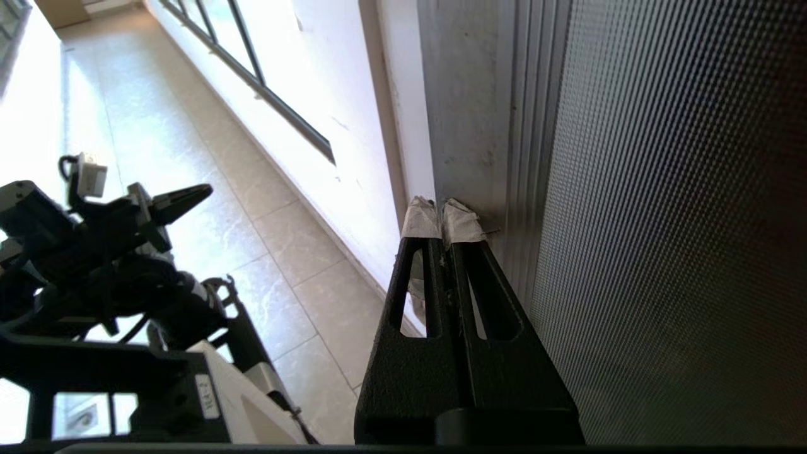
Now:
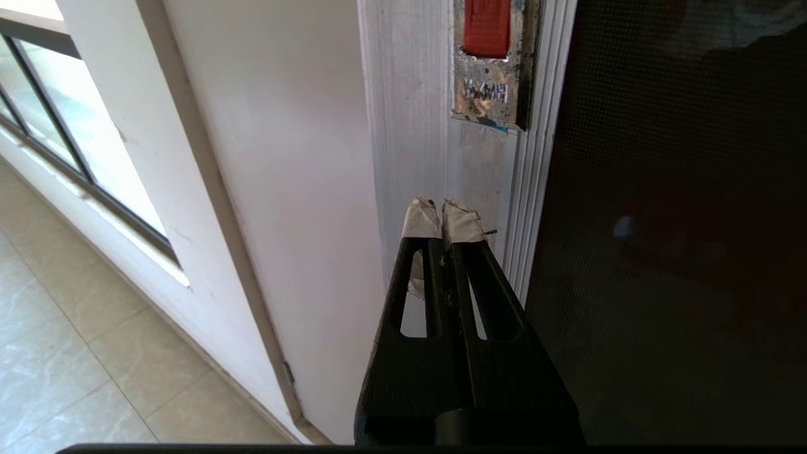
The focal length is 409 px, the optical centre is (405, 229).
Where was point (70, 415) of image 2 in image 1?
[241, 274]
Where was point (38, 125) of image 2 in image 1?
[226, 34]
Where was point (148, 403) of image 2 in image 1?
[295, 276]
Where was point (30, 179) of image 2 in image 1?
[214, 84]
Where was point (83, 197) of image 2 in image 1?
[255, 97]
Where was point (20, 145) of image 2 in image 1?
[209, 52]
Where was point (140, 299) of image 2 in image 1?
[292, 193]
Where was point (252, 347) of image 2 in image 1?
[387, 234]
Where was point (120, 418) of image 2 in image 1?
[274, 283]
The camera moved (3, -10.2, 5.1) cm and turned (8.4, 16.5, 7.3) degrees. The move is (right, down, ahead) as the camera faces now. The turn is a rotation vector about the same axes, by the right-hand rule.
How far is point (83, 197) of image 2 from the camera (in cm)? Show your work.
Match in image 1: (255, 97)
Lens distortion: small
Corrected for the turn = (255, 97) rotated by (-8.4, -16.5, -7.3) degrees = (95, 175)
Disparity in y = 175 - 197 = -22 px
Pixels from centre = 175 - 229 = -54 px
Depth = (focal length * move down - pixels from centre * move ahead) / disparity = (409 * (-10.2) - (-54) * 5.1) / (-22) = (-4171.8 - (-275.4)) / (-22) = -3896.4 / (-22) = 177.1 cm
